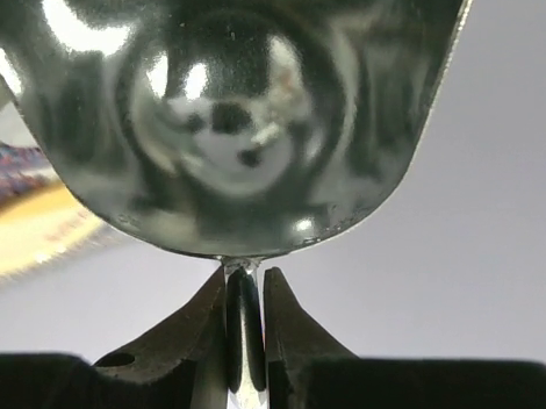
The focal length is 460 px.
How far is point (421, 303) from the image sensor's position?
694 millimetres

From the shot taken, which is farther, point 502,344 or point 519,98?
point 502,344

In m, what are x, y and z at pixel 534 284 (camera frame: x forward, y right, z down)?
(0.587, 0.336, 0.102)

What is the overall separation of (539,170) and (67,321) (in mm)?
712

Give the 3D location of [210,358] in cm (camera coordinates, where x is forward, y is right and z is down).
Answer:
(7.2, -1.0, 2.4)

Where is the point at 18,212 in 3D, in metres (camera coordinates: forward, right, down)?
(0.471, -0.267, 0.008)

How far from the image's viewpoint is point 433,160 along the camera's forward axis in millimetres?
640

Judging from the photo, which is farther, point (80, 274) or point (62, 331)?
point (80, 274)

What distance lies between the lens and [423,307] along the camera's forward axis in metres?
0.692

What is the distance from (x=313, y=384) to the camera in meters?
0.032

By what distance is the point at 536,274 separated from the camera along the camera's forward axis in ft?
1.914

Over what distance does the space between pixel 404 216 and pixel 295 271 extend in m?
0.240

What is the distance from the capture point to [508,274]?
23.81 inches

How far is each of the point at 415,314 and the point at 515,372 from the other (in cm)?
71.6

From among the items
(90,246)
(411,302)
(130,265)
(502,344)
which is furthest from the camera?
(130,265)

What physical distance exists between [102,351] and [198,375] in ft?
2.472

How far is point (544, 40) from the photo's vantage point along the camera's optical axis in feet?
1.729

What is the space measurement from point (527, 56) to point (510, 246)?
0.774 ft

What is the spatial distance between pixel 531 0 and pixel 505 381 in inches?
24.31

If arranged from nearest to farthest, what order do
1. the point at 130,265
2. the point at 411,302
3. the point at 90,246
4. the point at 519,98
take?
the point at 519,98
the point at 411,302
the point at 90,246
the point at 130,265

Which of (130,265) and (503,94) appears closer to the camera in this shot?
(503,94)

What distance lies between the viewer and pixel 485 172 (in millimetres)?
600

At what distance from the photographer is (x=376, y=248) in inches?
28.52
